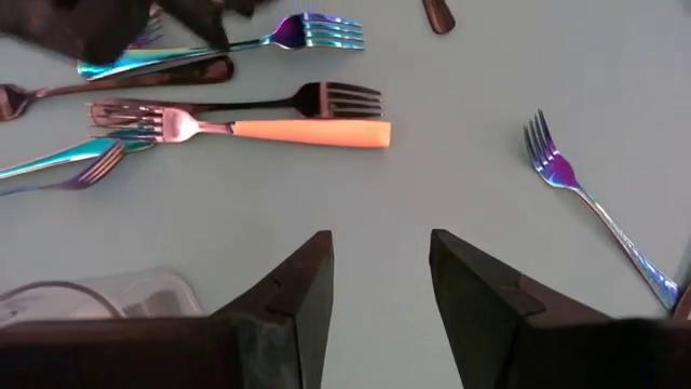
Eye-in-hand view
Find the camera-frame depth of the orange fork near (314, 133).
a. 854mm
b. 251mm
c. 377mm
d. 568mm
b
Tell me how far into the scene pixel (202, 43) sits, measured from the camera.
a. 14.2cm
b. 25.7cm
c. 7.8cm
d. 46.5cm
b
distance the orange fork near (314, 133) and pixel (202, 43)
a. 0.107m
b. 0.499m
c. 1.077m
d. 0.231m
a
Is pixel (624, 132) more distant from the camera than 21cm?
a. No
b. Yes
b
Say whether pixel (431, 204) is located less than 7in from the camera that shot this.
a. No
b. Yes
a
